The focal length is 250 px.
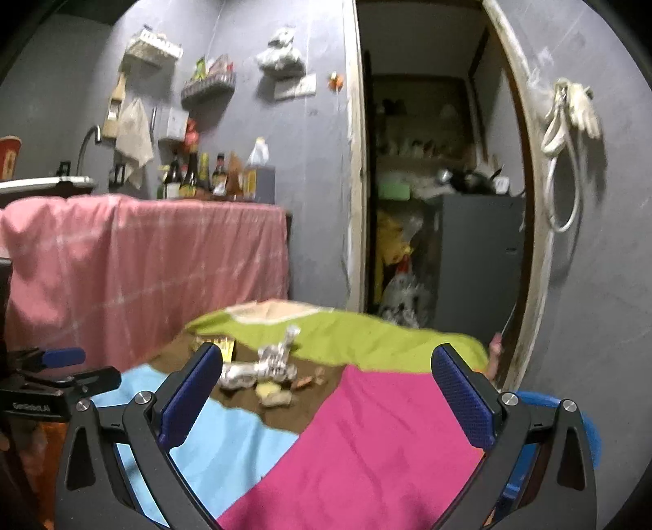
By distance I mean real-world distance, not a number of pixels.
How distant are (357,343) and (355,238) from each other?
511 mm

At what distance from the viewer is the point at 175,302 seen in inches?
15.77

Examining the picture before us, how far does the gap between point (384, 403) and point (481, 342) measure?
1151 millimetres

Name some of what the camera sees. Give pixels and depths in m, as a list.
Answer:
- pink-draped counter (163, 260): 0.364 m
- grey cabinet (481, 252): 1.031 m

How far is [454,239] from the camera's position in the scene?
41.46 inches

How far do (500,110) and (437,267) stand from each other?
116.7 centimetres

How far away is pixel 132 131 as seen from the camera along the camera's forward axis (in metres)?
0.60

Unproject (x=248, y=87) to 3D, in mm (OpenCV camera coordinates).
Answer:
(-321, -790, 824)

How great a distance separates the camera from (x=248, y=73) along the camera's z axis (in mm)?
811

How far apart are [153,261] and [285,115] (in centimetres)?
75.2

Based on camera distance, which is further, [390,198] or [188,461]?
[390,198]

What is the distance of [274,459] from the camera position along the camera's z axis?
0.17 m

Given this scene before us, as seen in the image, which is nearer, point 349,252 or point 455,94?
point 349,252

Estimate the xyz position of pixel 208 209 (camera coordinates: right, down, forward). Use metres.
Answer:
(-0.235, -0.126, 0.464)

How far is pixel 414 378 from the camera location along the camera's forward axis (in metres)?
0.28

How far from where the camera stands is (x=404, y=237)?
1.79m

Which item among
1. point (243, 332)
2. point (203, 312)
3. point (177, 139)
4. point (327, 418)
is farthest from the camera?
point (177, 139)

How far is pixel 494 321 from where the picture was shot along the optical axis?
105.1 centimetres
